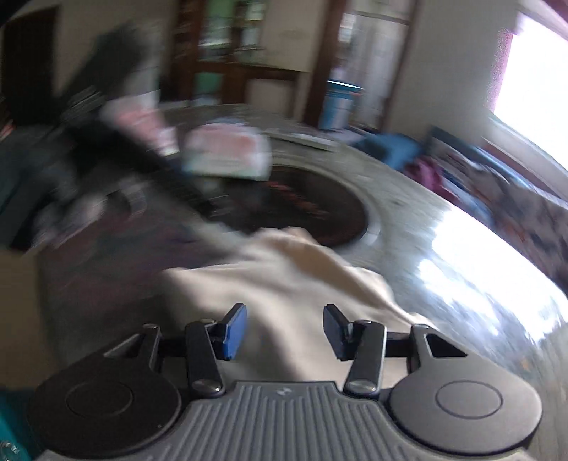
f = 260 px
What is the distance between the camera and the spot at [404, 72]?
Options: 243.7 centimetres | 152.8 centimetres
152.8 centimetres

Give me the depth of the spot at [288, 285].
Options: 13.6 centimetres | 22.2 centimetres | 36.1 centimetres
22.2 centimetres

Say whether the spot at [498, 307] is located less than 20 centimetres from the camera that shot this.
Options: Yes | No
No

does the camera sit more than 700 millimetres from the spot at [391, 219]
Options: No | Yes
No

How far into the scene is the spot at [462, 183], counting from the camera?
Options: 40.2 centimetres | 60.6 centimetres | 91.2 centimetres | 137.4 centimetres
137.4 centimetres

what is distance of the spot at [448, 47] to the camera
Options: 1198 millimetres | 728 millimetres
1198 millimetres

